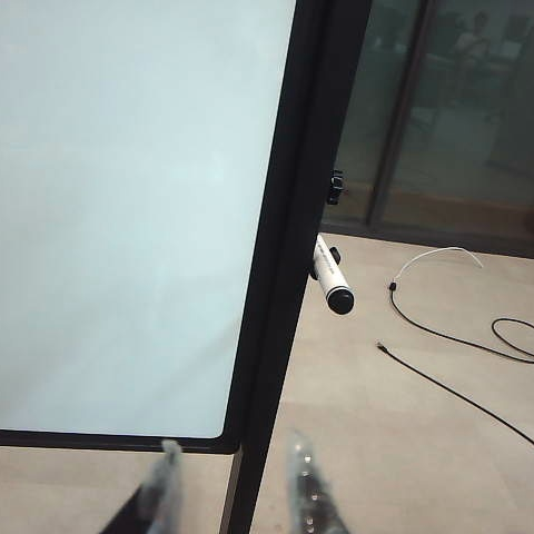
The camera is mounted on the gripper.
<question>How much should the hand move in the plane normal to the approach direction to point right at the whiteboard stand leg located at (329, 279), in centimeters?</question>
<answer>right: 3.2 / down: 7.7</answer>
